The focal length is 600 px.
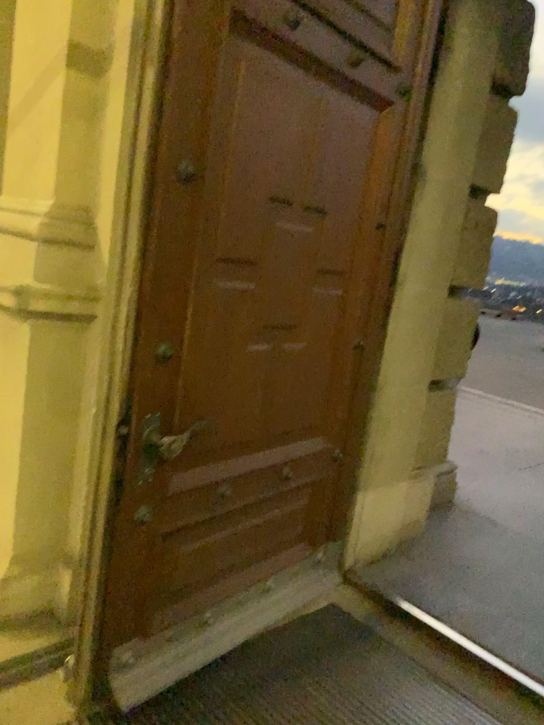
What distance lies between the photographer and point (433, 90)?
8.56ft

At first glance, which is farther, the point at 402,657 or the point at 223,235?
the point at 402,657

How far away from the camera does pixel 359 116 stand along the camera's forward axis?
7.43 ft

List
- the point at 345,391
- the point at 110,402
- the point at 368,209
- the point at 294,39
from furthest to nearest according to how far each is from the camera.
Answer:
the point at 345,391
the point at 368,209
the point at 294,39
the point at 110,402

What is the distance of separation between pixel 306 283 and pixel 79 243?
34.0 inches

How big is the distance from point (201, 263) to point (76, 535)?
52.8 inches

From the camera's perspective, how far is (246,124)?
1.83 m

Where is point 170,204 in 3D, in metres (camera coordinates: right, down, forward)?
(-0.28, -0.42, 1.68)

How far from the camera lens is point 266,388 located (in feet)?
7.31

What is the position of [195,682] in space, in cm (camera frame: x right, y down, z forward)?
(-27, 118, 216)

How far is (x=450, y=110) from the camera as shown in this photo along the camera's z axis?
272 centimetres

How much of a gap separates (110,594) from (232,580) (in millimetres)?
599

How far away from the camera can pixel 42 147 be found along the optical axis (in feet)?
7.53

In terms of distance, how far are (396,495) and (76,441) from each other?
171cm

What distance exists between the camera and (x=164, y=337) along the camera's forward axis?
1783 mm

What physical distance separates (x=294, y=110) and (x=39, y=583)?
2038 mm

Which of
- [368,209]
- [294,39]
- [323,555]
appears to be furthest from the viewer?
[323,555]

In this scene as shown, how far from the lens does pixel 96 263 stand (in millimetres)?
2293

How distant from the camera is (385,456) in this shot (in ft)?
9.96

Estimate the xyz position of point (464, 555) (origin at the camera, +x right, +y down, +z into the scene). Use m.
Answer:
(1.10, 1.14, 3.41)

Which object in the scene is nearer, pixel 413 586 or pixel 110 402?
pixel 110 402

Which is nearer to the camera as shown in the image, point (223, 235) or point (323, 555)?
point (223, 235)

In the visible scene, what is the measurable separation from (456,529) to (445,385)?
990 mm
